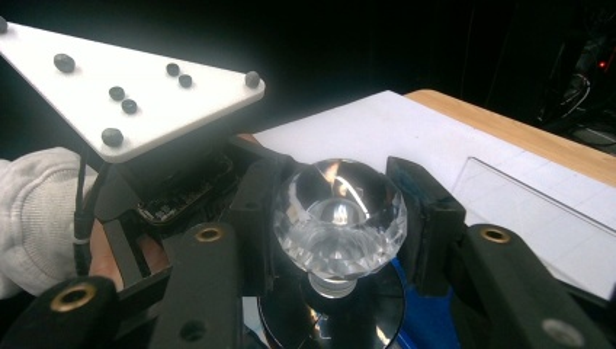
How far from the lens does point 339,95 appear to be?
1273mm

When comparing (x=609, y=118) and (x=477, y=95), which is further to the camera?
(x=609, y=118)

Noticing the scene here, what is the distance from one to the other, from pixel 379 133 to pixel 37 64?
43.6cm

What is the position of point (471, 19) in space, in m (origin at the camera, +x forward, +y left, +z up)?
(1.265, -0.662, 0.624)

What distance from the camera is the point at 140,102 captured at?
0.337ft

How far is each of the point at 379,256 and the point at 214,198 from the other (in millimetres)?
98

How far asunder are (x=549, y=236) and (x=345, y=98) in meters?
1.146

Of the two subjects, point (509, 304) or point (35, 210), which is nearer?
point (509, 304)

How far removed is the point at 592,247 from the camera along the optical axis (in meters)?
0.193

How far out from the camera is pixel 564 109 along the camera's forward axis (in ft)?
5.203

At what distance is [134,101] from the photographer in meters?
0.101

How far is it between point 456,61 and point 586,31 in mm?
657

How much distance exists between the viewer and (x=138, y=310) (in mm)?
62

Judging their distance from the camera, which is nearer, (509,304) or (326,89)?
(509,304)

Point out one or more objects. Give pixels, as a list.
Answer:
- faceted glass ball (339,214)

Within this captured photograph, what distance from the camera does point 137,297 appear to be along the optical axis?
6.3 centimetres

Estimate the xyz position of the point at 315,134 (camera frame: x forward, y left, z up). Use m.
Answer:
(0.503, -0.014, 0.063)

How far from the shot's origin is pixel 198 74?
11.3 cm
